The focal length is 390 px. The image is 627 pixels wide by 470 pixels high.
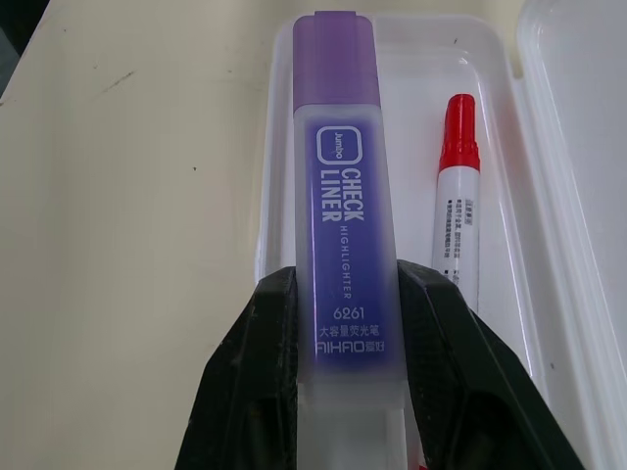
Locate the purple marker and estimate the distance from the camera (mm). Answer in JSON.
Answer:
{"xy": [344, 197], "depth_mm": 96}

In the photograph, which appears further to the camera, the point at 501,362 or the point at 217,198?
the point at 217,198

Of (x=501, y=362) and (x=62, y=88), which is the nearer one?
(x=501, y=362)

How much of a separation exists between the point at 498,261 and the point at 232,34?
0.14 metres

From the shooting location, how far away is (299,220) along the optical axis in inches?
3.77

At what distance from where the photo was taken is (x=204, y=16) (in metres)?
0.17

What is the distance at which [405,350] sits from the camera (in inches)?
3.35

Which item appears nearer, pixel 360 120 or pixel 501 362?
pixel 501 362

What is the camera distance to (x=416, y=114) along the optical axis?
0.15m

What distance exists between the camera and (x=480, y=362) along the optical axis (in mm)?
61

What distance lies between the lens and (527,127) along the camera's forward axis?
138mm

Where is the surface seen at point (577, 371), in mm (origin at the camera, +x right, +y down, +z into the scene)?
(77, 39, 110)

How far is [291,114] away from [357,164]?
5.8 cm

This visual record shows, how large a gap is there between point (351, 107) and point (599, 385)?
103mm

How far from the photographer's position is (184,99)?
149 millimetres

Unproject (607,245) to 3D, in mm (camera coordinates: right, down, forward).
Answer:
(93, 3, 119)

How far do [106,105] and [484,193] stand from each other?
0.477 ft

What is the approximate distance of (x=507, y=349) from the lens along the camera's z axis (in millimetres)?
64
